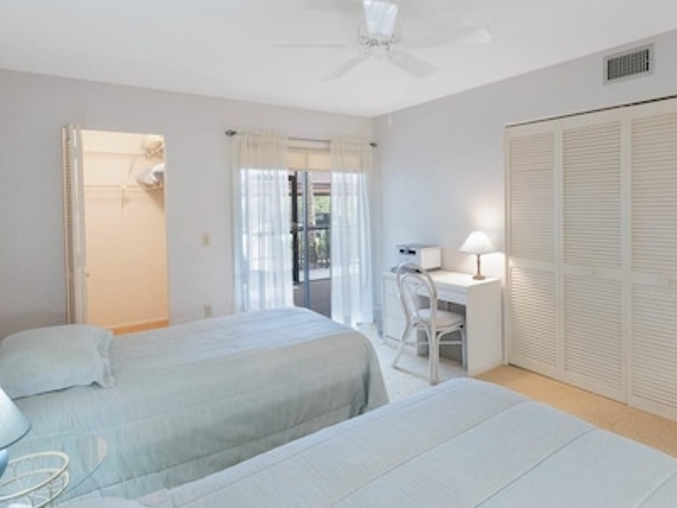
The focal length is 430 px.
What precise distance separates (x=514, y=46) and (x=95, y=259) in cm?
454

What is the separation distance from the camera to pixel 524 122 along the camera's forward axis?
11.2 ft

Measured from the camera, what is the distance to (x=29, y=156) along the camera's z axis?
319cm

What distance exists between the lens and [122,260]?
485 cm

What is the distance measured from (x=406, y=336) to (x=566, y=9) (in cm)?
272

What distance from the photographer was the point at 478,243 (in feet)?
12.2

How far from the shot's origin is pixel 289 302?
438 centimetres

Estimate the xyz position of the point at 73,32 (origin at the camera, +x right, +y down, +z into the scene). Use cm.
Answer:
(-156, -131, 242)

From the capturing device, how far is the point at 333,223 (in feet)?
15.4

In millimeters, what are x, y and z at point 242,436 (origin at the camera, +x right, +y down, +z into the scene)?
(-488, 915, 2288)

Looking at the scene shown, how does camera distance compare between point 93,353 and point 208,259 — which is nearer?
point 93,353

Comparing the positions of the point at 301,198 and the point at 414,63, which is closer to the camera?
the point at 414,63

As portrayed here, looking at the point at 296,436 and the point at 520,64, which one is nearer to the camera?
the point at 296,436

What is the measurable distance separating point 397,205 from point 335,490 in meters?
3.76

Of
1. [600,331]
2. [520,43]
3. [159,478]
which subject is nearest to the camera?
[159,478]

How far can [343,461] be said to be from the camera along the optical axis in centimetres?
145

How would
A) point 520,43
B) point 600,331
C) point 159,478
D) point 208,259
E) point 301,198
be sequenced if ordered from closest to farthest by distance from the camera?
1. point 159,478
2. point 520,43
3. point 600,331
4. point 208,259
5. point 301,198

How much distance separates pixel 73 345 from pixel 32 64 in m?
2.15

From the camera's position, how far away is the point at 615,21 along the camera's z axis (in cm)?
233

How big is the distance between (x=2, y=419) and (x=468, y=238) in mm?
3338

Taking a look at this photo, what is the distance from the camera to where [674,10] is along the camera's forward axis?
7.26ft

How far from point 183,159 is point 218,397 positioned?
2357mm

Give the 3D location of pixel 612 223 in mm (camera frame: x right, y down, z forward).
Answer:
(1950, -229, 2987)
